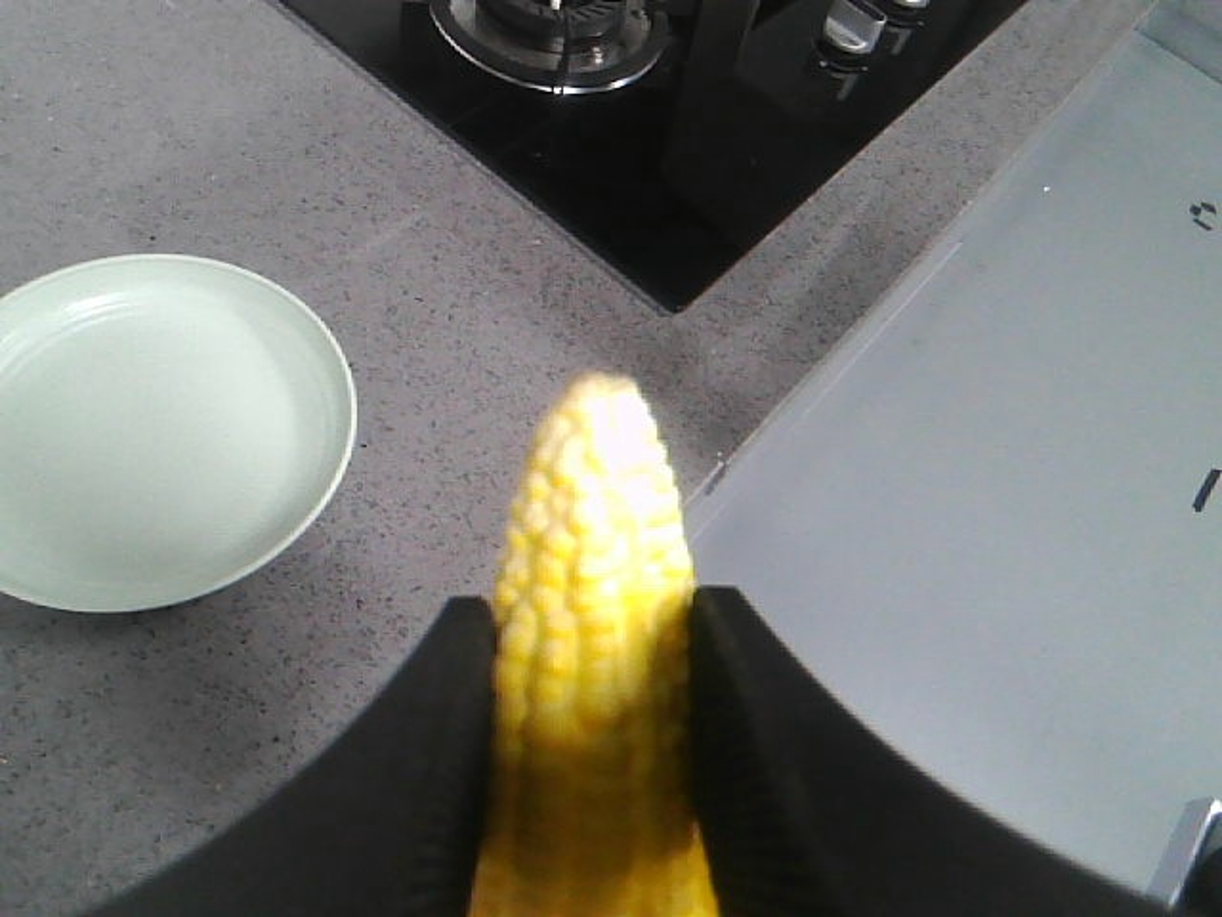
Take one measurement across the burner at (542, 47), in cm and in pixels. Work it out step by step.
Real size ≈ 15.4 cm
Edges: (453, 47), (663, 47)
Size in the image = 663 - 453 = 210 px
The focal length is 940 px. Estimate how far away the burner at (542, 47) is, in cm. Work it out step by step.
Depth = focal length * real size / size in the image = 940 * 15.4 / 210 = 68.9 cm
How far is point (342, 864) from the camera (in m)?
0.064
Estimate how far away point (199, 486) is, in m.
0.447
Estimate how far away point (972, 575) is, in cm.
156.2
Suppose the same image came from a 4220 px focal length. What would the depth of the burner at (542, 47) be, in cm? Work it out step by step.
Depth = focal length * real size / size in the image = 4220 * 15.4 / 210 = 309.5 cm
